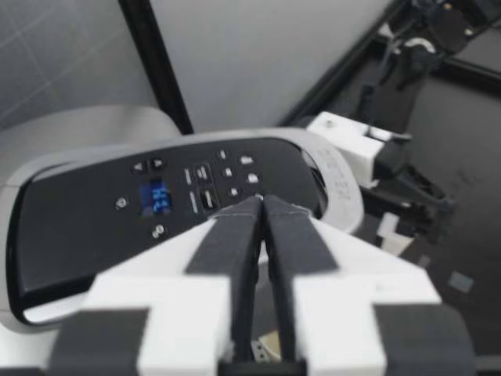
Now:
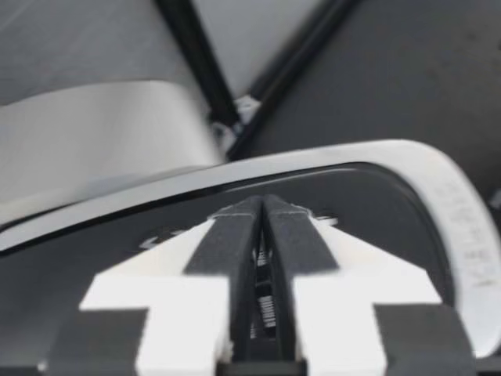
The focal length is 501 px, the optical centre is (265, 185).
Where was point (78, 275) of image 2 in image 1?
[92, 185]
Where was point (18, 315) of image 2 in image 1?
[50, 207]
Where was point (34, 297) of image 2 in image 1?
[62, 197]
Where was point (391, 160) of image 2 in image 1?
[291, 137]
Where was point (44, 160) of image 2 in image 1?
[77, 138]
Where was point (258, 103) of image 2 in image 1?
hidden
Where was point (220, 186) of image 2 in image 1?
[186, 144]
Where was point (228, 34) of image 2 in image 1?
[209, 128]
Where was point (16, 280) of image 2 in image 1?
[52, 190]
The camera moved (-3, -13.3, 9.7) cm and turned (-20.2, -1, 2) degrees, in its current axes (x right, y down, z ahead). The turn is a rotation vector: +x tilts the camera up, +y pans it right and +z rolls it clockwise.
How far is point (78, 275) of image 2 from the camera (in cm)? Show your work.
In image 1: (92, 185)
Lens distortion: small
With the camera's turn undone = (92, 185) rotated by (20.2, 1, -2) degrees = (88, 8)
Shift in y = 8 - 275 = -267 px
Pixels from centre = 8 - 185 = -177 px
Depth = (focal length × move down - pixels from centre × move ahead) / shift = (501 × (-13.3) - (-177) × 9.7) / (-267) = (-6663.3 - (-1716.9)) / (-267) = -4946.4 / (-267) = 18.5 cm
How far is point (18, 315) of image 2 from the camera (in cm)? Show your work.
In image 1: (50, 207)
Lens distortion: small
With the camera's turn undone = (50, 207) rotated by (20.2, 1, -2) degrees = (49, 34)
Shift in y = 34 - 315 = -281 px
Pixels from centre = 34 - 185 = -151 px
Depth = (focal length × move down - pixels from centre × move ahead) / shift = (501 × (-13.3) - (-151) × 9.7) / (-281) = (-6663.3 - (-1464.7)) / (-281) = -5198.6 / (-281) = 18.5 cm
